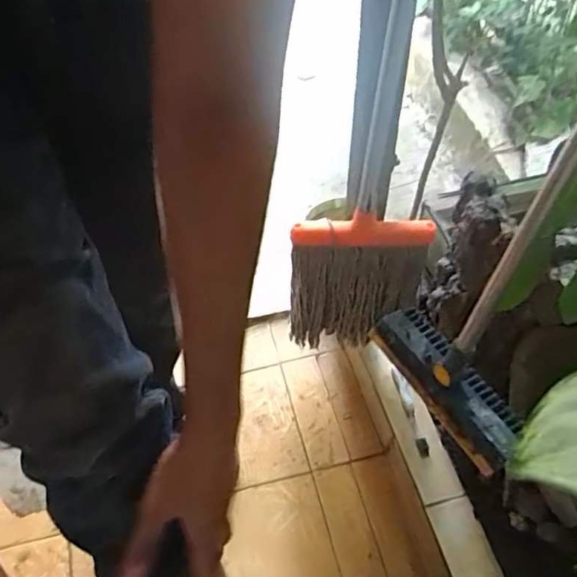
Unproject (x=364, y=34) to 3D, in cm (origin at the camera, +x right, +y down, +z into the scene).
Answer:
(8.9, -29.8, 66.1)

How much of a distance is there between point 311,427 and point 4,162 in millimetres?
857

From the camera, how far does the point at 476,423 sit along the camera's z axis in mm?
606

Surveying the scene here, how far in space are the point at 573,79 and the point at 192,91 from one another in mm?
1399

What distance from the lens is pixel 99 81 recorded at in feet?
1.671

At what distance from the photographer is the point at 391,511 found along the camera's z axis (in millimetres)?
989

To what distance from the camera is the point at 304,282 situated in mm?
867

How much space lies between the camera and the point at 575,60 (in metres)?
1.431

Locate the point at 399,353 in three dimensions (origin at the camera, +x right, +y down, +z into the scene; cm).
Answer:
(13.9, 8.3, 67.5)

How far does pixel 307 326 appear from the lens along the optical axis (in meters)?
0.959

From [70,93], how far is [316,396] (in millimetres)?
809

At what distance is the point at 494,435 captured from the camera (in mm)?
592

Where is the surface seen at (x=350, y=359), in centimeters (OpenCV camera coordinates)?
(13.5, 15.8, 117.8)

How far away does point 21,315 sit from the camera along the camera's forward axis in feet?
1.198

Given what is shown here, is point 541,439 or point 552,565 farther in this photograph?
point 552,565

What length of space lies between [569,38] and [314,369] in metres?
1.052

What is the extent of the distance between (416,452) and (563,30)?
1156 mm

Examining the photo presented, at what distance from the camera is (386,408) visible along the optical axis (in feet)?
3.361

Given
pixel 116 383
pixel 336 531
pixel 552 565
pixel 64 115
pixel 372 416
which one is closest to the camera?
pixel 116 383

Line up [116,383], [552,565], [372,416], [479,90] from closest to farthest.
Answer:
[116,383], [552,565], [372,416], [479,90]

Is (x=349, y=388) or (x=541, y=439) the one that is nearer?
(x=541, y=439)

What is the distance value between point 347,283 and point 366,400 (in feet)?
1.157
